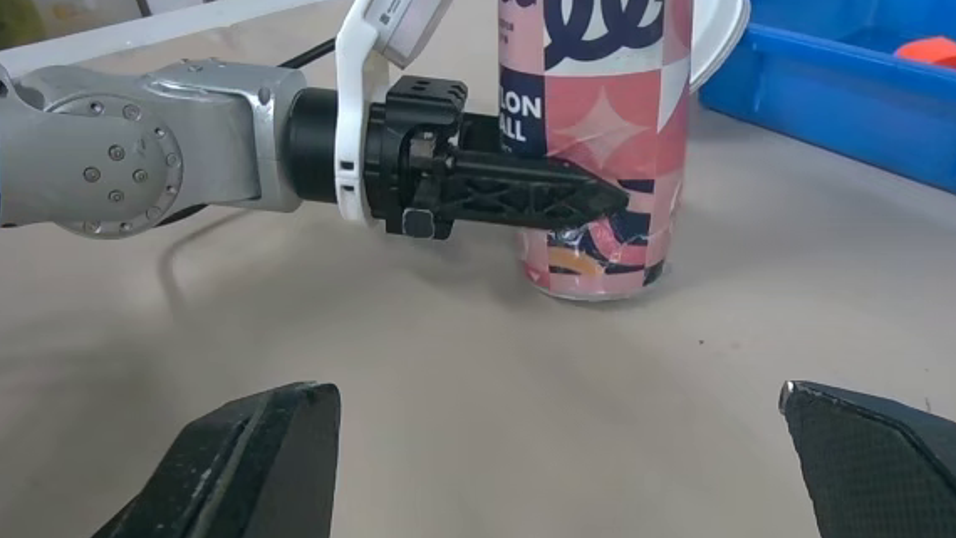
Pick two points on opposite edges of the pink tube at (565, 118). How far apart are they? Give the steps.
Real size: about 6.9 cm
Endpoints: (500, 118), (686, 118)
Size in the image = 686 - 500 = 186 px
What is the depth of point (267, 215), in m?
0.356
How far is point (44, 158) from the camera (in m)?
0.217
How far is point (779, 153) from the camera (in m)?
0.371
